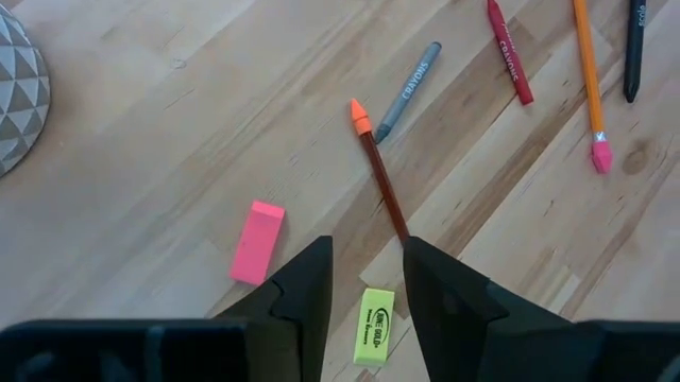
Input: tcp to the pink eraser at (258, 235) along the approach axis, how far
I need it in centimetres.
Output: The remaining forward travel before the fingers are even with the pink eraser at (258, 235) is 9.7cm.
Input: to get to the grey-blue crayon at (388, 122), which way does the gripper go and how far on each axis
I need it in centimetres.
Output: The TCP reaches the grey-blue crayon after a tool-frame translation of 2.1cm right, 2.1cm up and 14.4cm forward.
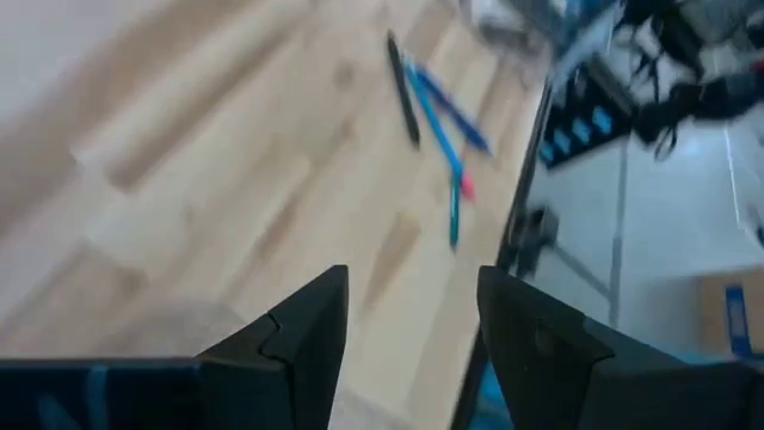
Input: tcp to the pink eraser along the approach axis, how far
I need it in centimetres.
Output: The remaining forward travel before the fingers are even with the pink eraser is 33.5cm.
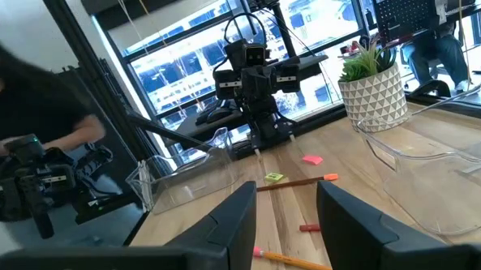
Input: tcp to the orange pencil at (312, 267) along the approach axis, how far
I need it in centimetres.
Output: The remaining forward travel before the fingers are even with the orange pencil at (312, 267) is 14.9cm.
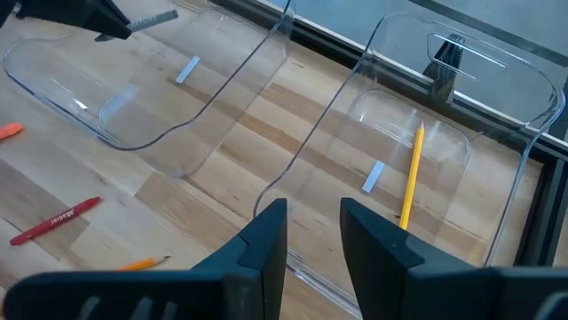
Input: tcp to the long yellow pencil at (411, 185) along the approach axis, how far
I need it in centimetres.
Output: The remaining forward travel before the fingers are even with the long yellow pencil at (411, 185) is 19.4cm.
